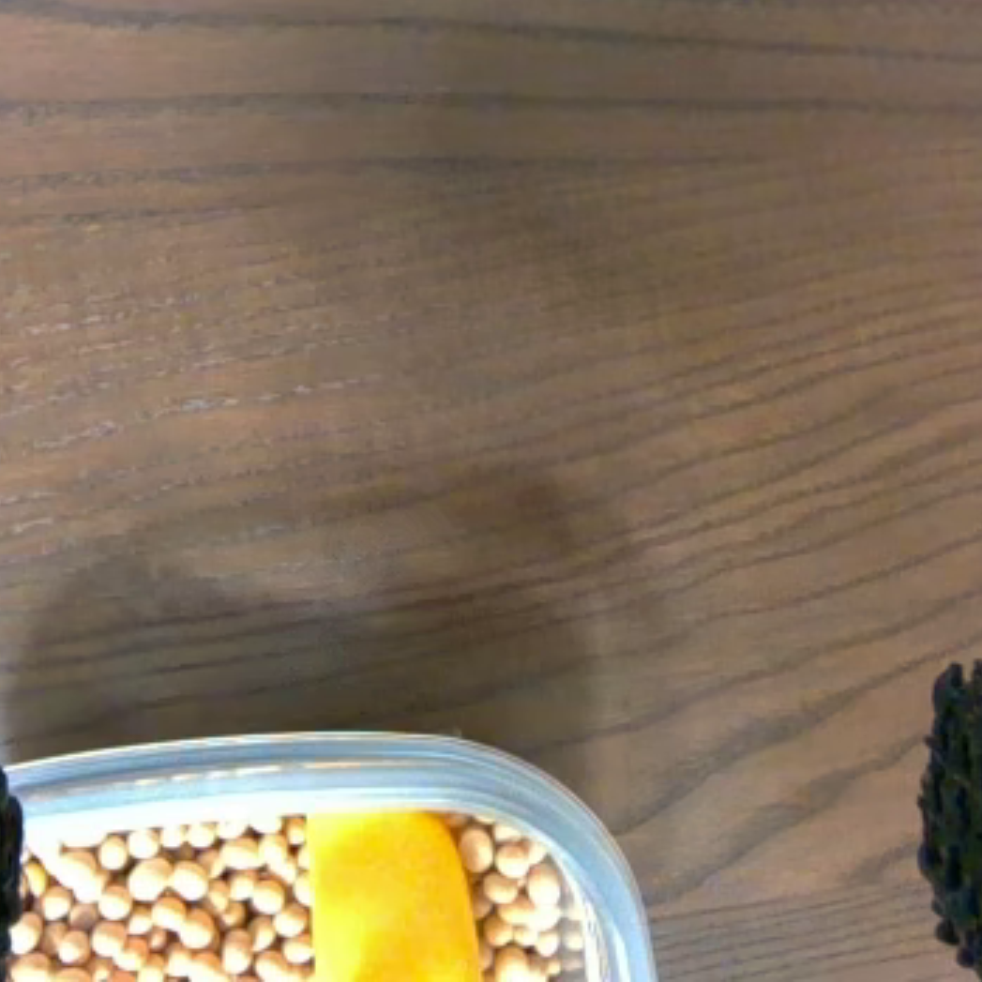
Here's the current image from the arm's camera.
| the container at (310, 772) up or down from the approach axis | Down |
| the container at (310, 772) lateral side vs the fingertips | Left |
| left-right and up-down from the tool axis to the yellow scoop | 1.0 centimeters to the left, 6.8 centimeters down |
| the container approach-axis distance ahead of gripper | 5.1 centimeters |
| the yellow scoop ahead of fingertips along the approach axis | 4.8 centimeters |
